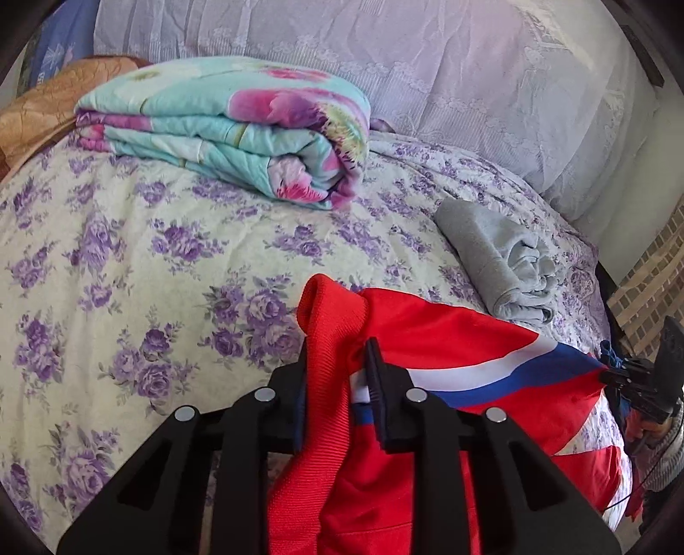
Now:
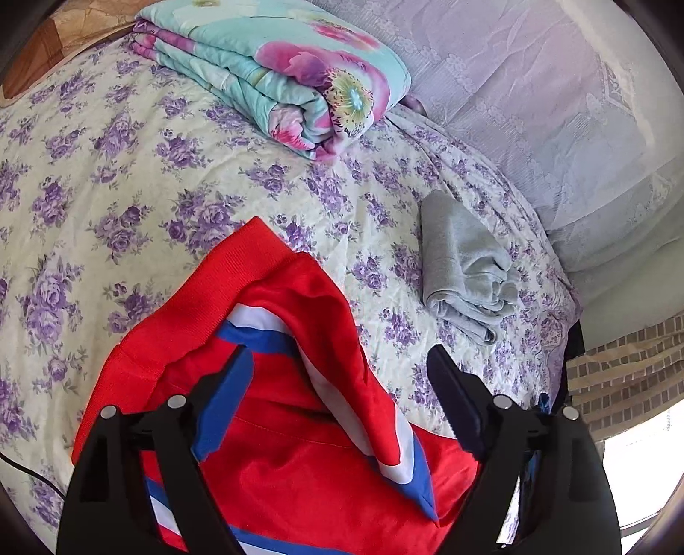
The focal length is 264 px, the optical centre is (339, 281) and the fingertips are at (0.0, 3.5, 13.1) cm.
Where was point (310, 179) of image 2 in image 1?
[340, 230]
